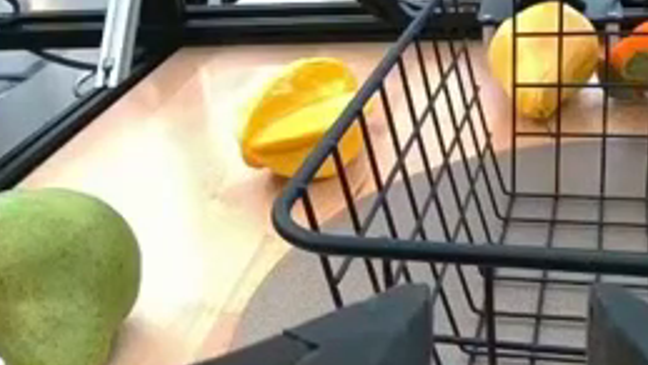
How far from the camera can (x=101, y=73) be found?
0.71m

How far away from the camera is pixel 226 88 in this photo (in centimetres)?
67.9

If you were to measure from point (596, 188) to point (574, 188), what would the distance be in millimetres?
13

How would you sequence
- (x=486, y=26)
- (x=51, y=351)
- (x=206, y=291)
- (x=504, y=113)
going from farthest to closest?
(x=486, y=26) > (x=504, y=113) > (x=206, y=291) > (x=51, y=351)

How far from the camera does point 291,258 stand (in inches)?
17.36

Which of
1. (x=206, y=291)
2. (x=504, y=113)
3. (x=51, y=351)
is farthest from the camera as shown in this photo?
(x=504, y=113)

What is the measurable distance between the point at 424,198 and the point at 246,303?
5.10 inches

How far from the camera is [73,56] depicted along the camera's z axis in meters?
0.79

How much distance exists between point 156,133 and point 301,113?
0.16m

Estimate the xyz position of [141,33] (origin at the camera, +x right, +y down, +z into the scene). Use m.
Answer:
(-0.162, -0.135, 0.771)

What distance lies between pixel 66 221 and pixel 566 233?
0.820ft

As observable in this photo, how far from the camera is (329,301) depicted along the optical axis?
40.1 centimetres

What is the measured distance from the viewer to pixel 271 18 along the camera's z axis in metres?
0.77

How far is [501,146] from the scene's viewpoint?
0.53 meters

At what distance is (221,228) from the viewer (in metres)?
0.48

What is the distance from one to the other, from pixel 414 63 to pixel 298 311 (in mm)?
335

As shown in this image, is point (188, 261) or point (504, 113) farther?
point (504, 113)

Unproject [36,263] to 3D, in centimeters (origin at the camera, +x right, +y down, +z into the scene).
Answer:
(-11.7, 3.4, 35.5)

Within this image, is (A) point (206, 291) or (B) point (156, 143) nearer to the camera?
(A) point (206, 291)

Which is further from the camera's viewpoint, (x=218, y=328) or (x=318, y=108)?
(x=318, y=108)

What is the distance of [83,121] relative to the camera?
65.0 centimetres

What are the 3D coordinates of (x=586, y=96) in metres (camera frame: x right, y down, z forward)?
(0.189, -0.062, 0.565)

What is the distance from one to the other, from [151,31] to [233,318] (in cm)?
43.8
